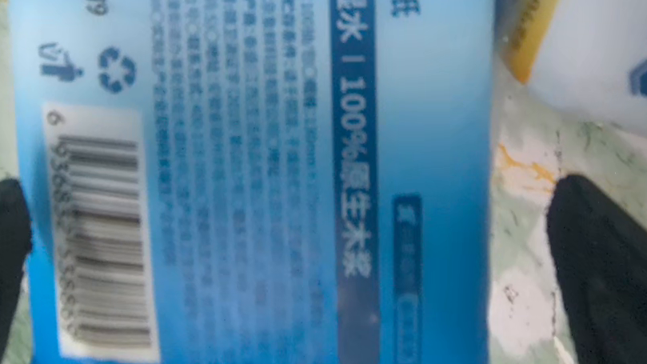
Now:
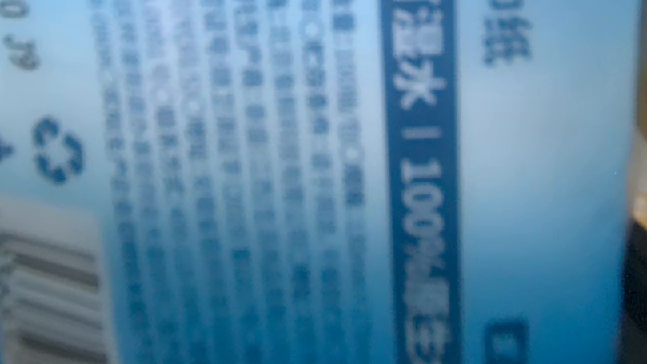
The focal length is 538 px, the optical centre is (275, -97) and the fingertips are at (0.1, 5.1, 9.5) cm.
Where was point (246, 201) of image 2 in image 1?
[241, 101]
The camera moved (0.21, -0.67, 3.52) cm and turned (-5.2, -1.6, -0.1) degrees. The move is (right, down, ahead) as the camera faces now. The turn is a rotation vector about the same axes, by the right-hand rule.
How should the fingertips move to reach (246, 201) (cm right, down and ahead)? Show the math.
Match in image 1: (241, 101)
Lens distortion: small
Without the rotation = (241, 101) rotated by (5.2, 1.6, 0.1) degrees = (257, 47)
Shift in y = 47 - 201 = -154 px
Pixels from centre = 47 - (-97) = 144 px
Depth = (focal length * move down - pixels from centre * move ahead) / shift = (538 * (-0.67) - 144 * 3.52) / (-154) = (-360.46 - 506.88) / (-154) = -867.34 / (-154) = 5.6 cm
Right of the camera ≈ -0.3 cm
Down from the camera ≈ 2.9 cm
From the fingertips = (right, down, depth) - fingertips = (-0.3, 2.9, 5.6) - (0.1, 5.1, 9.5) = (-0.4, -2.2, -3.9) cm
Between the fingers? no
